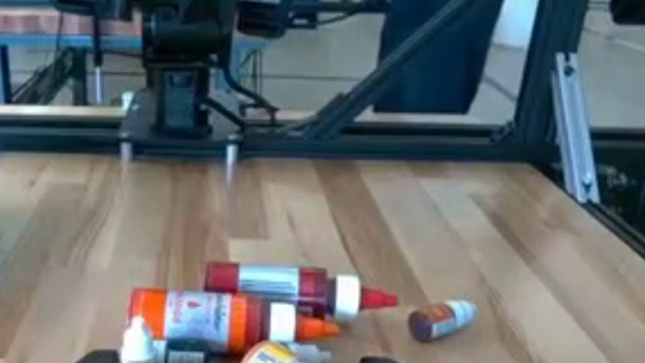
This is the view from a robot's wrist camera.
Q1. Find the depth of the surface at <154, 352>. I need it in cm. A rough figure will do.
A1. Approx. 38 cm.

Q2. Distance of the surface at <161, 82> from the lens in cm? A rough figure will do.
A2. Approx. 73 cm.

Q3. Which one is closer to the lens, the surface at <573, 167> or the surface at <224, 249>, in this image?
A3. The surface at <224, 249>.

